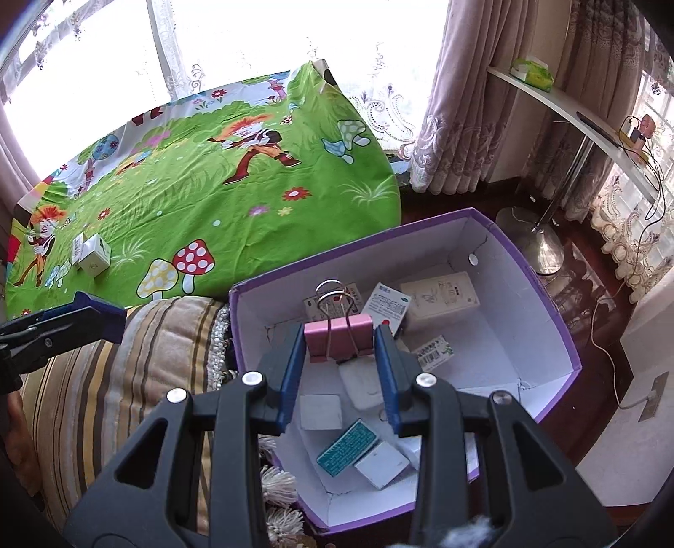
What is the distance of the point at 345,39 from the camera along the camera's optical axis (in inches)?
23.04

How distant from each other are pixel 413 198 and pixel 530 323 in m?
0.972

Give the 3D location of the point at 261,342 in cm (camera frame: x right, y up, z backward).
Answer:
(-8.8, -8.9, -26.8)

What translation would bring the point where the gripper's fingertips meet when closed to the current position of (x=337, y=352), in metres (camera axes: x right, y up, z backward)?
(-0.003, -0.006, 0.013)

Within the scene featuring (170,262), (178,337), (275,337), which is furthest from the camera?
(275,337)

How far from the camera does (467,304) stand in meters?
0.285

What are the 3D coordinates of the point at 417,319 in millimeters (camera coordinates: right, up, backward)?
(86, -65, -280)

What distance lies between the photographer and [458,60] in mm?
572

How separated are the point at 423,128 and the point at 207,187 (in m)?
0.885

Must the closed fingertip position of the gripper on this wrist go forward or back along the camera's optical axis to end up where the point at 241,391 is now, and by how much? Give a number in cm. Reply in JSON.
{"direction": "back", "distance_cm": 5.9}

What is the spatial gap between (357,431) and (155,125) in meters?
0.816

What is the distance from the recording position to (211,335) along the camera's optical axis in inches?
7.81

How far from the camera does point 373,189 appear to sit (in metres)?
0.318

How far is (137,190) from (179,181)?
112 mm

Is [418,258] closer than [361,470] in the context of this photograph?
No

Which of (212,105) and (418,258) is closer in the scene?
(418,258)

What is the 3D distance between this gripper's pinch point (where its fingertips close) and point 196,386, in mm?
116

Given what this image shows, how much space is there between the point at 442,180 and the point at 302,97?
0.755 metres

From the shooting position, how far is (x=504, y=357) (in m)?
0.289

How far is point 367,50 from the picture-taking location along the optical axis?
0.630m

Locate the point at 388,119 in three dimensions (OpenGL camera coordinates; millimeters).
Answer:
(192, 576, -925)

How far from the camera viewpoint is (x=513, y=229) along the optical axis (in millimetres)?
1061

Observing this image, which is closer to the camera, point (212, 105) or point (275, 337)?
point (275, 337)

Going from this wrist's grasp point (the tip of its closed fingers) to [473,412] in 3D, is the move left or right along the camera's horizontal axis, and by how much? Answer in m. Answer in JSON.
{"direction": "right", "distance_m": 0.040}

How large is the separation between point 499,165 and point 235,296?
134.8 cm

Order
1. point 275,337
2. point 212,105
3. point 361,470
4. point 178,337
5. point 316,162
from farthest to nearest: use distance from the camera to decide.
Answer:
point 212,105 > point 316,162 > point 275,337 > point 361,470 > point 178,337

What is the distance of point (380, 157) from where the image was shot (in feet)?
1.089
